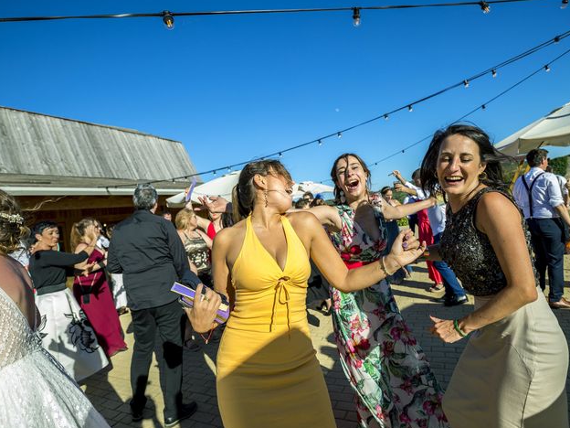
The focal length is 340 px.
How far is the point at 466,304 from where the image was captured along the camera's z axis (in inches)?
234

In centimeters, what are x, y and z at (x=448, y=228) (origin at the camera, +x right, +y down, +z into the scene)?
(98, 9, 202)

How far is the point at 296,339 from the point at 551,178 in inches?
194

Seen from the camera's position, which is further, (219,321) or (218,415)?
(218,415)

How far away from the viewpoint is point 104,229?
10.3 metres

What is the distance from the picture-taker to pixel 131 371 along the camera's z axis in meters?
3.51

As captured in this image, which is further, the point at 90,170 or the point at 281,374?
the point at 90,170

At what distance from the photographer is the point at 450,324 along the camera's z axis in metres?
1.72

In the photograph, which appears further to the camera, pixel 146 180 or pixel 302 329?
pixel 146 180

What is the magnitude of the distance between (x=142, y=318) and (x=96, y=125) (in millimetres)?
12084

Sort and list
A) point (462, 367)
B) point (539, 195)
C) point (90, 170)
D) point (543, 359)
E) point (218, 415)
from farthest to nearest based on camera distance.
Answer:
point (90, 170) > point (539, 195) > point (218, 415) > point (462, 367) > point (543, 359)

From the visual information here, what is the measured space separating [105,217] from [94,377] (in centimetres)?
690

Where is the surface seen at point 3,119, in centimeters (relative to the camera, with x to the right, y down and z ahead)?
(-878, -295, 1049)

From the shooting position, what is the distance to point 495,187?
1816 mm

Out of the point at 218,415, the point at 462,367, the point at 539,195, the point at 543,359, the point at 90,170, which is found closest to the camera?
the point at 543,359

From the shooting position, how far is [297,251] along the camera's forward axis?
6.22ft

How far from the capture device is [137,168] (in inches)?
516

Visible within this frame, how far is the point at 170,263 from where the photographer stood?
371 centimetres

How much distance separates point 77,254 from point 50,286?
53 cm

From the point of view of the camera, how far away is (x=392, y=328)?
265 cm

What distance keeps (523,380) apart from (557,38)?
6.74 m

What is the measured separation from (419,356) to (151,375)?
356cm

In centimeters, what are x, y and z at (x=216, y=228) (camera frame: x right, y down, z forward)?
(-116, 24, 576)
